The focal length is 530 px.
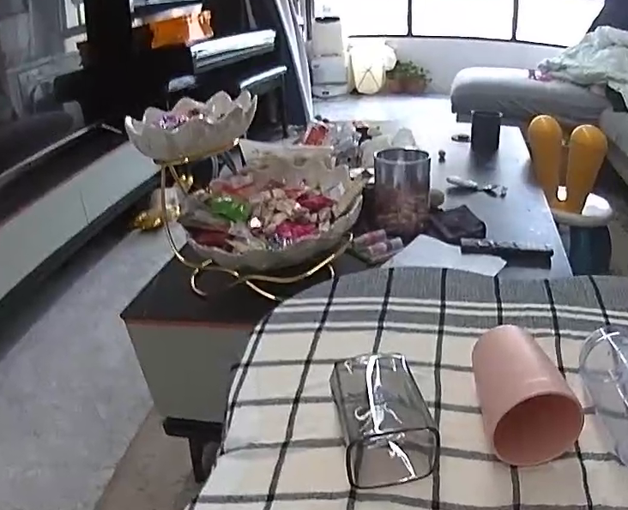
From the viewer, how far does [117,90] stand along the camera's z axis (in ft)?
7.80

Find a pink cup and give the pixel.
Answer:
(528,406)

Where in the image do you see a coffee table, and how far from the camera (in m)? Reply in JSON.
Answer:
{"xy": [511, 216], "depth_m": 0.995}

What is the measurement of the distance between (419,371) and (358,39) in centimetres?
468.8

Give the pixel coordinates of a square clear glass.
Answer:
(384,418)

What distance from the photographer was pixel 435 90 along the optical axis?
15.051 feet

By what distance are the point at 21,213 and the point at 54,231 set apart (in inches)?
7.38

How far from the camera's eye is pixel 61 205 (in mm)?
1742

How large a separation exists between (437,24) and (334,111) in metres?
1.43

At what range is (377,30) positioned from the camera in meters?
4.54

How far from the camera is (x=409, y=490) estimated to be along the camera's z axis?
0.35 meters

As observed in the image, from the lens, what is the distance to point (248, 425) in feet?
1.40

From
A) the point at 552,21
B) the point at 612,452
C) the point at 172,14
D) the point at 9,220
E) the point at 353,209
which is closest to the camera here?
the point at 612,452

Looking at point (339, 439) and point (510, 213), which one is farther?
point (510, 213)

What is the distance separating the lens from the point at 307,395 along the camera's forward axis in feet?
1.49

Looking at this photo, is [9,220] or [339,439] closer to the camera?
[339,439]

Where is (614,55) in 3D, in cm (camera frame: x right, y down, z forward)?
(148.2, -114.2, 230.8)

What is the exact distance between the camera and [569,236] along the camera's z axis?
1.45m

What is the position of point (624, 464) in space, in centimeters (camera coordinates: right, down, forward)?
(24.4, 15.7, 33.9)

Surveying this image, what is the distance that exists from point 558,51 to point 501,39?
0.52 m
